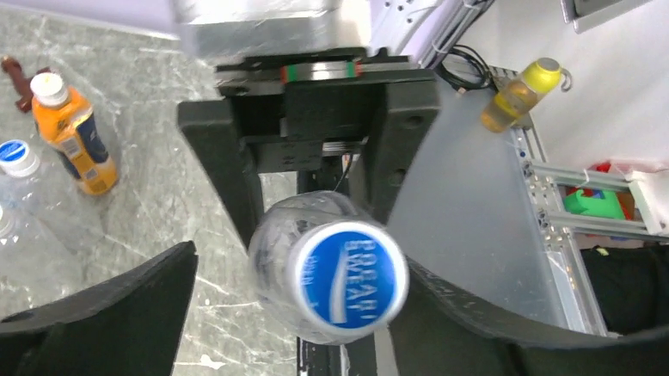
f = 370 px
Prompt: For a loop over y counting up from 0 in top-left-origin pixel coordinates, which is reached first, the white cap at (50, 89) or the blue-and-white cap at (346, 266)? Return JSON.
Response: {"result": "the white cap"}

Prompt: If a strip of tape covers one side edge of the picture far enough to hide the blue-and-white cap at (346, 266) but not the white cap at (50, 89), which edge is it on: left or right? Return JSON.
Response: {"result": "right"}

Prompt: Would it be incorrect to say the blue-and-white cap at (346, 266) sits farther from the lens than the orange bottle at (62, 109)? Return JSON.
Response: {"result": "yes"}

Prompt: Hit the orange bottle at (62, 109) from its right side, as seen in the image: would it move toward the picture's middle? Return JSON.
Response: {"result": "no"}

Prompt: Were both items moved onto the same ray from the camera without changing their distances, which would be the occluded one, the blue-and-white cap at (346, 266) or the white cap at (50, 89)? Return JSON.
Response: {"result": "the white cap"}

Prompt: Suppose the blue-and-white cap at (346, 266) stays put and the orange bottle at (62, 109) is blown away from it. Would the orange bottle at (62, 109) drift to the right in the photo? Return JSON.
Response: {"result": "no"}

